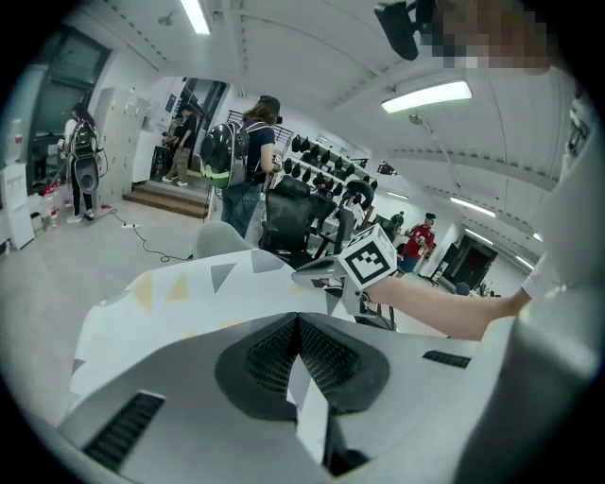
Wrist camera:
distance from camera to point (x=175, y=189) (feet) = 7.6
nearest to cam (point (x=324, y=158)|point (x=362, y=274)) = point (x=362, y=274)
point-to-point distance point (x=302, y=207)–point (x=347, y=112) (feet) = 8.7
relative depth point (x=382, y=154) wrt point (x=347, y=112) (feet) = 2.6
